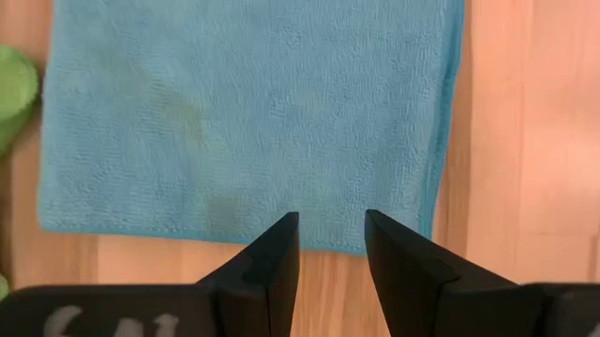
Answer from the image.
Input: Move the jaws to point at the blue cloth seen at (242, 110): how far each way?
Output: left 1.7 inches and up 1.2 inches
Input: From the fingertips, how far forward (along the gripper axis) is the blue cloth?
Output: 2.6 inches
